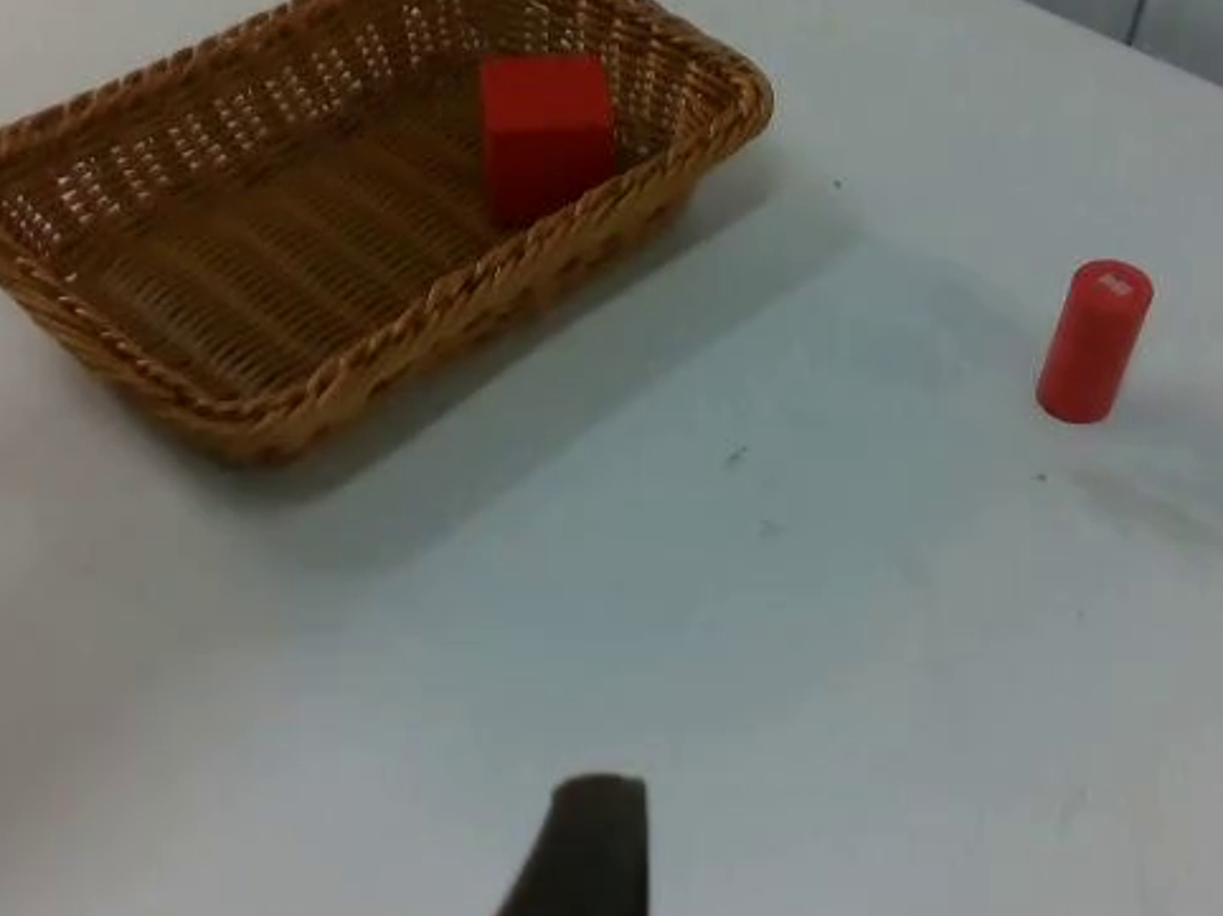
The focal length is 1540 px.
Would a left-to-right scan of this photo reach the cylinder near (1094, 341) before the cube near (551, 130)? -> no
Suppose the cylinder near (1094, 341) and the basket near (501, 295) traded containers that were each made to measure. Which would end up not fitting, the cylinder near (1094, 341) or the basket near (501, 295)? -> the basket
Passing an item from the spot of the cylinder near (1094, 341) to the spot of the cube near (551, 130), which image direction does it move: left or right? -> left
